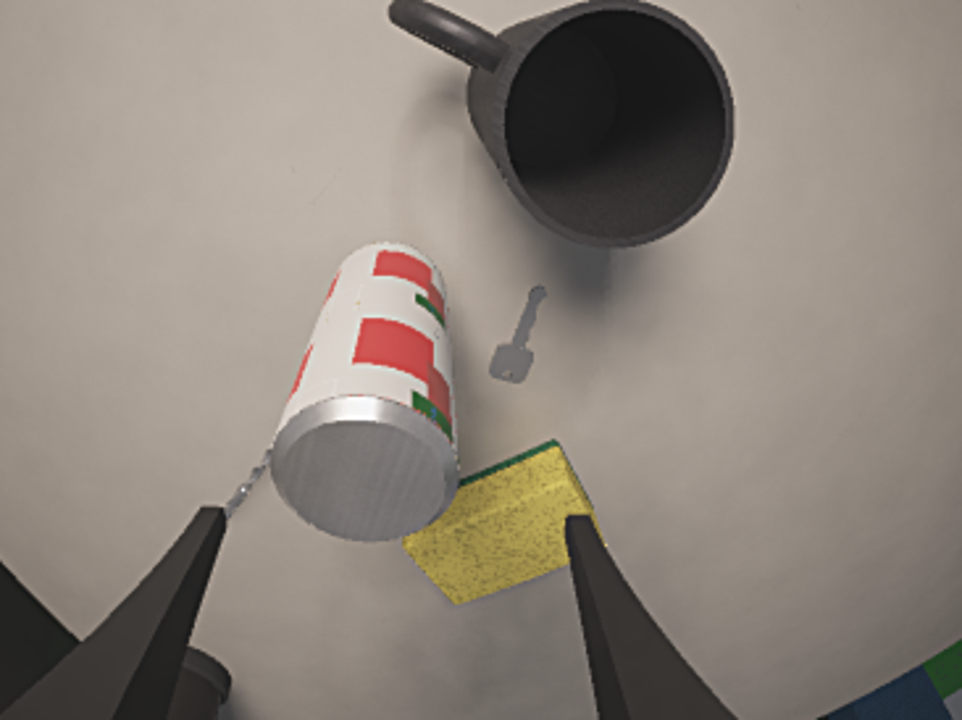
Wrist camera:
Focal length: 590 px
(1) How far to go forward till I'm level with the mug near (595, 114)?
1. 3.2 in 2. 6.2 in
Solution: 2
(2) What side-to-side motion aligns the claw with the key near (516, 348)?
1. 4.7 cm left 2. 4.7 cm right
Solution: 2
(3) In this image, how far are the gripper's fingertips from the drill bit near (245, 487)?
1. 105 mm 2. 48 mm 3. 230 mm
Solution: 3
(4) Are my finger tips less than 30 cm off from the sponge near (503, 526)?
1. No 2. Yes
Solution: 2
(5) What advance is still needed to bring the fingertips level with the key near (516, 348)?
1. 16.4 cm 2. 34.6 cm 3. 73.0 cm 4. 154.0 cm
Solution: 1
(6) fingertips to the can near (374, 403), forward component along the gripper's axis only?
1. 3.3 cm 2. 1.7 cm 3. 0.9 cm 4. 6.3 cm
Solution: 1
